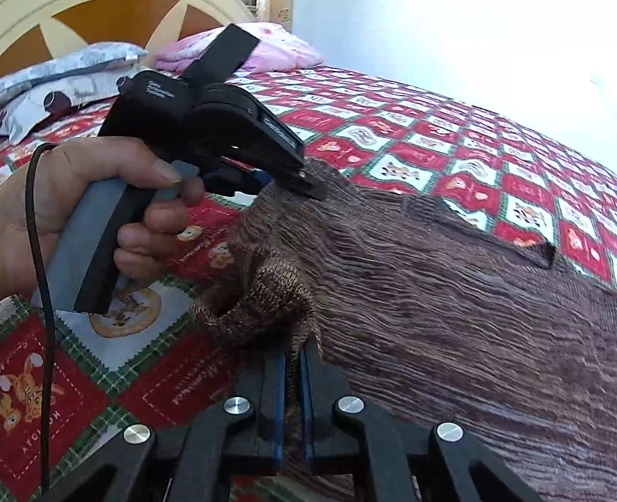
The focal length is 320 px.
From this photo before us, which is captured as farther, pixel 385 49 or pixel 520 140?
pixel 385 49

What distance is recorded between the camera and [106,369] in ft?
0.478

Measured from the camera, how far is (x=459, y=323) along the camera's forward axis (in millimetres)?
184

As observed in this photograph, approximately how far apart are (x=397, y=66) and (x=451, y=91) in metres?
0.397

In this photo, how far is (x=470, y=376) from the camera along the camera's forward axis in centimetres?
15.3

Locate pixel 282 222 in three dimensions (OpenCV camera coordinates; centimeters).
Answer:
(-1.9, -2.0, 22.9)

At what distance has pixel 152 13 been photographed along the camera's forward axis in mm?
908

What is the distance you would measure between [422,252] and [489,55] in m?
2.103

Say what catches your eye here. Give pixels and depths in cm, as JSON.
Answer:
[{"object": "bed", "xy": [519, 142], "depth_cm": 69.5}]

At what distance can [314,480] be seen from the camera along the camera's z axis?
11.7 cm

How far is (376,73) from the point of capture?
6.394 feet

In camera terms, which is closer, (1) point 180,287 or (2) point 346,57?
(1) point 180,287

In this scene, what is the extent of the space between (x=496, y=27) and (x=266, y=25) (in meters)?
1.459

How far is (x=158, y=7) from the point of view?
2.989ft

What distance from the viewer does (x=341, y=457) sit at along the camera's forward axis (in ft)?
0.213

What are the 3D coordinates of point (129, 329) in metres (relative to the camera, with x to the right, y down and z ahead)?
(-0.108, 0.048, 0.169)

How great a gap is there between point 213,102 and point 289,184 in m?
0.103

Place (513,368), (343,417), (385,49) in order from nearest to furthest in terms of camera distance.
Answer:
(343,417)
(513,368)
(385,49)
